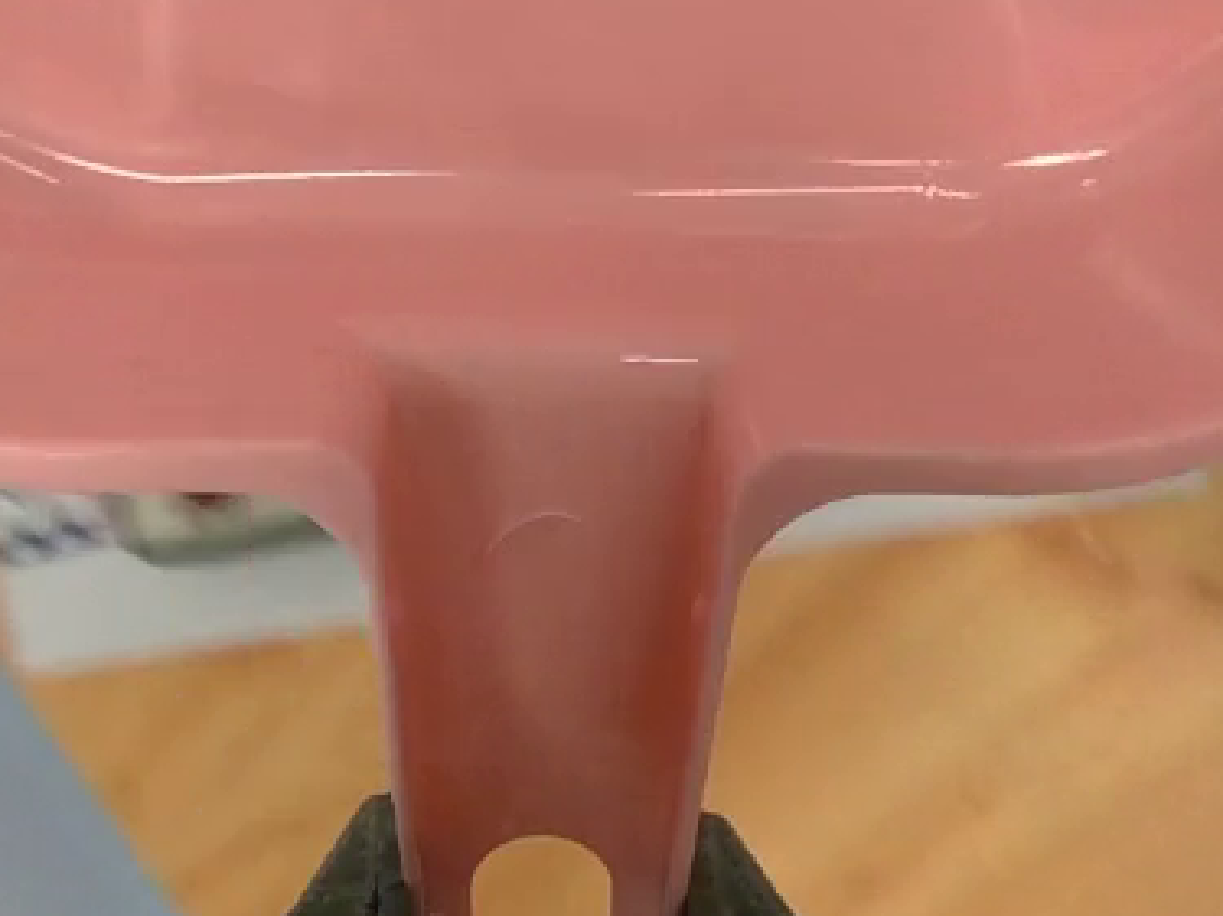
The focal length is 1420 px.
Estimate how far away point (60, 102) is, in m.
0.102
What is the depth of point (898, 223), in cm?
11.0
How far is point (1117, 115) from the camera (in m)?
0.108
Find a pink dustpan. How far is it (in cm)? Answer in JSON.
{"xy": [565, 220], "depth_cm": 10.9}
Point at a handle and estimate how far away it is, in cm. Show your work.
Pixel: (556, 568)
Endpoints: (396, 764), (702, 764)
Apparent span = 702 − 396 = 306 px
Real span ≈ 2.4 cm
Depth = focal length × real span / apparent span = 1420 × 2.4 / 306 = 11.1 cm
